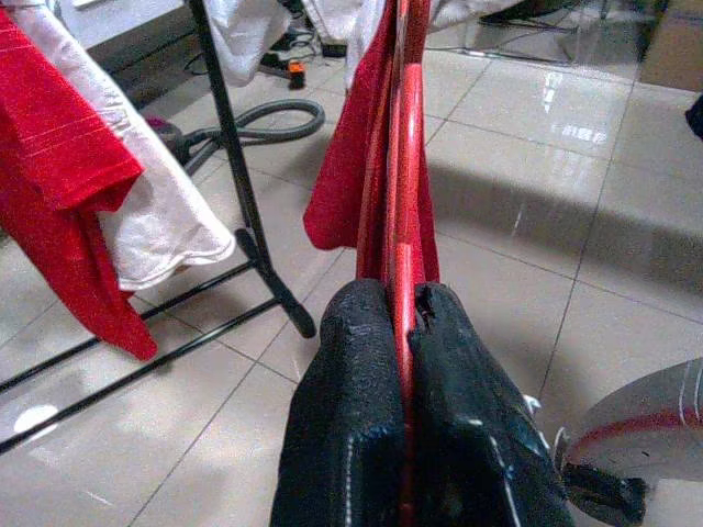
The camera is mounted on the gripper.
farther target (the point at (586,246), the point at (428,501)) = The point at (586,246)
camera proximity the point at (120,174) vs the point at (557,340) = The point at (120,174)
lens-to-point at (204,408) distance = 88 centimeters
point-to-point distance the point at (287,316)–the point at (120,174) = 58 centimeters
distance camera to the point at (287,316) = 102 centimeters
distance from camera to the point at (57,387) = 92 centimeters
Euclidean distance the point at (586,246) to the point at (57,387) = 124 centimeters
